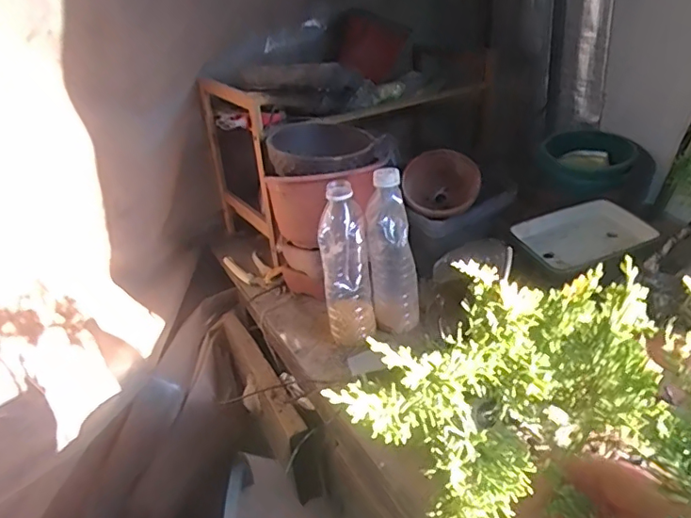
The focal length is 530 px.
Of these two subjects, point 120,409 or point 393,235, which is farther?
point 120,409

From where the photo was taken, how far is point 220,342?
34.09 inches

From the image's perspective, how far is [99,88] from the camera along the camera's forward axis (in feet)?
2.46

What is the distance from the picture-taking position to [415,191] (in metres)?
0.77

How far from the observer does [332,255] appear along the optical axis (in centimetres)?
63.8

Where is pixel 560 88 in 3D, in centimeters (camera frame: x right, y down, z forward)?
(39.3, -31.2, 97.5)

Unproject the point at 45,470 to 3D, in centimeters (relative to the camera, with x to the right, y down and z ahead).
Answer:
(-38.6, 27.2, 68.8)

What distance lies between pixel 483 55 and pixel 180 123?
1.912 ft

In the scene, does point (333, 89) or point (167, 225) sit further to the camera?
point (167, 225)

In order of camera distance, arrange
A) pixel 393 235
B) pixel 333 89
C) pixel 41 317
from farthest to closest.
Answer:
pixel 333 89 → pixel 41 317 → pixel 393 235

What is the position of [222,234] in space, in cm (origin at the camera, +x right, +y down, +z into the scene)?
(-22.9, -4.5, 99.6)

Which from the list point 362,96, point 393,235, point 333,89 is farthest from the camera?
point 362,96

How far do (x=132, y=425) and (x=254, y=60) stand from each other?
63.4cm

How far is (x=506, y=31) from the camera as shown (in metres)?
1.05

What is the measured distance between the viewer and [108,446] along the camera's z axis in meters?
0.82

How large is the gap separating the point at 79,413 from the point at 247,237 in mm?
423

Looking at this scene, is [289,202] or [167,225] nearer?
[289,202]

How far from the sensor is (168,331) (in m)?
0.85

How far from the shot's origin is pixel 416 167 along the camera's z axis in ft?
2.48

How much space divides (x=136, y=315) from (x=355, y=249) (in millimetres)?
468

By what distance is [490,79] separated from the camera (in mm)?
1015

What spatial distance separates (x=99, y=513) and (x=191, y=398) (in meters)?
0.29

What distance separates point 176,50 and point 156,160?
173 mm
